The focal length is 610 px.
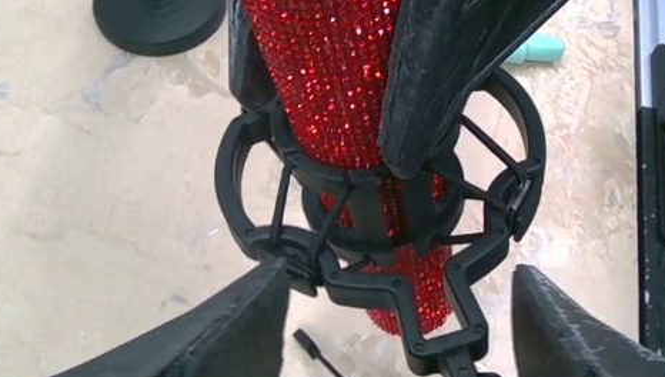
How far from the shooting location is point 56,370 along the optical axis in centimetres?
43.5

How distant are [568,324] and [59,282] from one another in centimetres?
43.0

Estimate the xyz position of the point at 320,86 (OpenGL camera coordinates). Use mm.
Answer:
(-2, 22, -135)

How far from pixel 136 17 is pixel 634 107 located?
0.438 meters

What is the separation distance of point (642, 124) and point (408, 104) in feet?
1.470

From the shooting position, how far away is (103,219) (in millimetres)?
481

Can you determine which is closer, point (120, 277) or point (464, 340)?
point (464, 340)

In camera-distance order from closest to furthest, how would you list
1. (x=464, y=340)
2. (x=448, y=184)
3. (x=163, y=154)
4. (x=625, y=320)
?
(x=464, y=340) → (x=448, y=184) → (x=625, y=320) → (x=163, y=154)

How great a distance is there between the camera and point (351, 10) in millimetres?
120

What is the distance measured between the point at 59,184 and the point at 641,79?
0.492 meters

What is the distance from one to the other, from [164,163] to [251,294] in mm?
397

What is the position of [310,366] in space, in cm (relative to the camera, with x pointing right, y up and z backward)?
(-1.3, -12.1, -42.8)

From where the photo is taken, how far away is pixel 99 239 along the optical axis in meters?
0.475

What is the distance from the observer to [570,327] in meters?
0.096

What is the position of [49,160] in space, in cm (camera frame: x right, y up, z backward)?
(-21.1, 2.2, -50.4)

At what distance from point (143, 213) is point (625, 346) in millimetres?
433

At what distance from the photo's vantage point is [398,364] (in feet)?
1.396

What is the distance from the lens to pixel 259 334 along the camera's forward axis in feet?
0.402

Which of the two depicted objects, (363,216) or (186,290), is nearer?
(363,216)

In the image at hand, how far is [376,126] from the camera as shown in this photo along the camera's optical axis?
143 millimetres

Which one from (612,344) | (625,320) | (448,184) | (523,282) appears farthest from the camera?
(625,320)

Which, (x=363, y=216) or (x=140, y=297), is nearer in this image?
(x=363, y=216)

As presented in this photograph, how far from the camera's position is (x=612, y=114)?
50.9 cm
